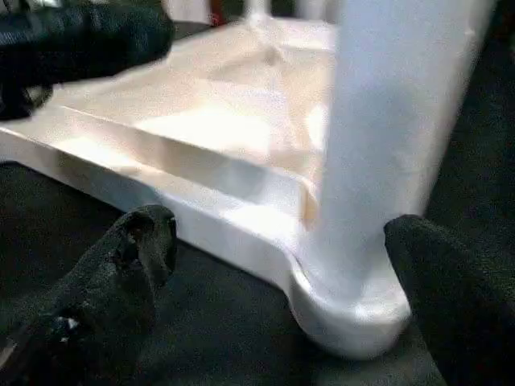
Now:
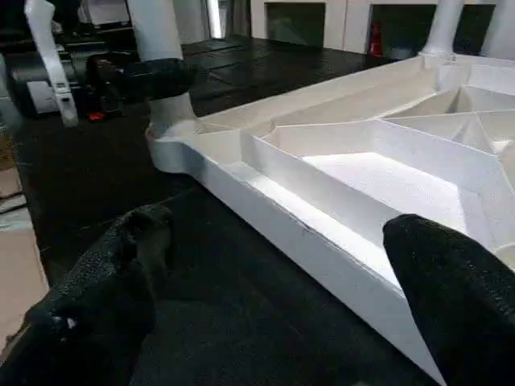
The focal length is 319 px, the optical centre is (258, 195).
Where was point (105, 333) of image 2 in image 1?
on the gripper
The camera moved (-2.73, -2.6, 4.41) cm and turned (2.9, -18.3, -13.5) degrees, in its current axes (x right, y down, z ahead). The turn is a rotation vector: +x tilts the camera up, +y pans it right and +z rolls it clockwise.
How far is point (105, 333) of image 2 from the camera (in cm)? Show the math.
Match in image 1: it moves with the camera, so can't triangulate
Depth by eye ≈ 6.8 cm
